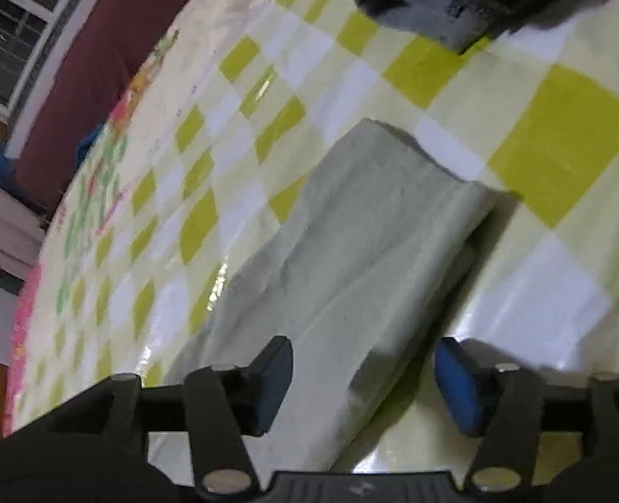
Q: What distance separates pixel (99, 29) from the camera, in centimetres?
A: ~179.7 centimetres
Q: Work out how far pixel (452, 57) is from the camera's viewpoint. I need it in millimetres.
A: ~225 millimetres
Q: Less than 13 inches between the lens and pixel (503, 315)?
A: Yes
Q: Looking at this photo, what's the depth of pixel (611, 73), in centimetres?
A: ~13.9 centimetres
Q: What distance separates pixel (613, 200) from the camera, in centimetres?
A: ~12.7 centimetres
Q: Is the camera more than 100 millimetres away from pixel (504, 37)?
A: Yes
